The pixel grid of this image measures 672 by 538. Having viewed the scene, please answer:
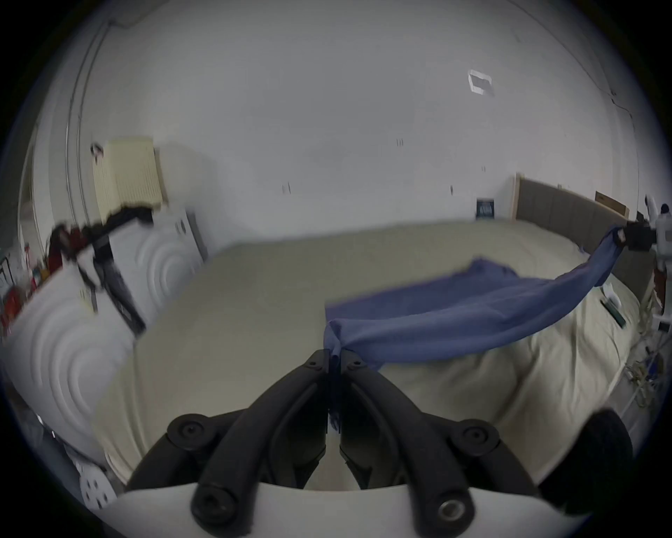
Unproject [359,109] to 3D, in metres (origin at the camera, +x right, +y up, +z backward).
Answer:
(0.121, 0.840, -0.812)

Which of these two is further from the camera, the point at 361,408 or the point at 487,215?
the point at 487,215

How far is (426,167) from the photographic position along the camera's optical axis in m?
0.97

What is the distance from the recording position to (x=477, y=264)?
52.3 centimetres

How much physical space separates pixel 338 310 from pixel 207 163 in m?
1.12

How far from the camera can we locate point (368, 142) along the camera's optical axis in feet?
2.97

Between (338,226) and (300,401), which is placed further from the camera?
(338,226)

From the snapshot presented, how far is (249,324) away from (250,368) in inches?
5.28

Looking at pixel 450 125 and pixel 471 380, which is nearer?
pixel 471 380

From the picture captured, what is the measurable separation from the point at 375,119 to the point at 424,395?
116.0 centimetres

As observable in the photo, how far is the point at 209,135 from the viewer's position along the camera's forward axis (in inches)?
31.72

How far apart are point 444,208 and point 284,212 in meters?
0.98

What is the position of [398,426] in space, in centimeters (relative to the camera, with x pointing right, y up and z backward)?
(2.0, -5.0, -4.9)

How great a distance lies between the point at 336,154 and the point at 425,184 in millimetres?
539

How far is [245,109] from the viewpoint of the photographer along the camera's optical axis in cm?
76.5

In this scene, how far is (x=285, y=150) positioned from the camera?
90.4cm

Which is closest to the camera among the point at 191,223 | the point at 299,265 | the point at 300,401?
the point at 300,401

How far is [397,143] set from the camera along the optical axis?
0.91 metres

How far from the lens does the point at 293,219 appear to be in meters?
1.09

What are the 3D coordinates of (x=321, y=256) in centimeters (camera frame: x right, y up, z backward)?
(-6.0, 5.3, -76.6)

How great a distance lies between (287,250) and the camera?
0.85 meters

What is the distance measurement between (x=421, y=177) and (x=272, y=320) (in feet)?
3.51

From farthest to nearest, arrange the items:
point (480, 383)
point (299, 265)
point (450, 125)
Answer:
point (450, 125) → point (299, 265) → point (480, 383)
